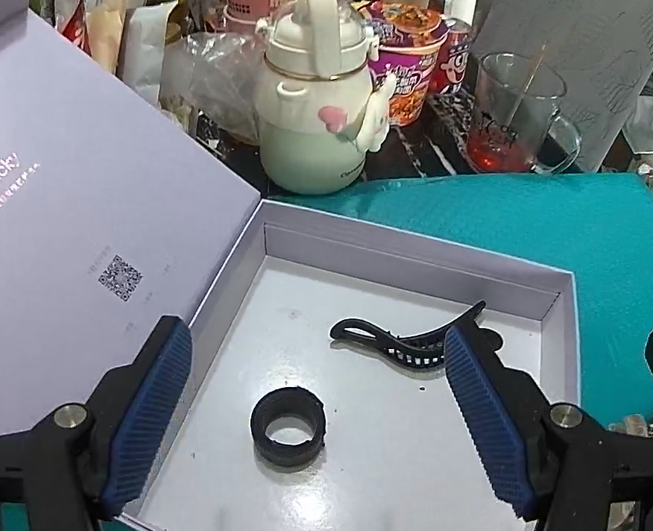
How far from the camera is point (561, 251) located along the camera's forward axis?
1.153ft

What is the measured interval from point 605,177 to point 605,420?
25.5 cm

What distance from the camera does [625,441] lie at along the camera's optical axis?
0.238 ft

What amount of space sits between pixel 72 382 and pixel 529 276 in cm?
27.6

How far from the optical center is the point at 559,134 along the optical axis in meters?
0.370

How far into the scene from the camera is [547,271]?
0.277 m

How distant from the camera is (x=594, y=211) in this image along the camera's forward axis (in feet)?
1.228

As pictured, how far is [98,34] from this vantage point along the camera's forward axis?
30.8cm

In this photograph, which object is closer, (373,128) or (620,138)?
(373,128)

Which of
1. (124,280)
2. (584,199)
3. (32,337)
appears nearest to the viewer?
(32,337)

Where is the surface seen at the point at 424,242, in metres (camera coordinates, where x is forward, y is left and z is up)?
(0.292, -0.064, 0.014)

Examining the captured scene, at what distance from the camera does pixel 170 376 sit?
0.102 metres

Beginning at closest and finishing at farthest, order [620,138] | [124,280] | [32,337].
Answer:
[32,337] → [124,280] → [620,138]

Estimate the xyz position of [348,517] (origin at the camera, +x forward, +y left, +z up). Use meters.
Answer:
(0.229, -0.013, -0.142)

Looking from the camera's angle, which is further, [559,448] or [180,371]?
[180,371]

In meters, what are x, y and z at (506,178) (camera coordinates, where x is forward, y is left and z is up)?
(0.396, -0.168, 0.077)

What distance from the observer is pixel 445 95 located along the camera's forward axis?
534 millimetres

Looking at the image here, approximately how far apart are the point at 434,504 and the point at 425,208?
0.233 metres

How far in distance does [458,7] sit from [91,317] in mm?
577

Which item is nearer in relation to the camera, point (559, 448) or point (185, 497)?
point (559, 448)

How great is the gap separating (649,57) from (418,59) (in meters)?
0.426

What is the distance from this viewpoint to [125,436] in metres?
0.075

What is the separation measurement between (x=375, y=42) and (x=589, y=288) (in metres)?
0.262
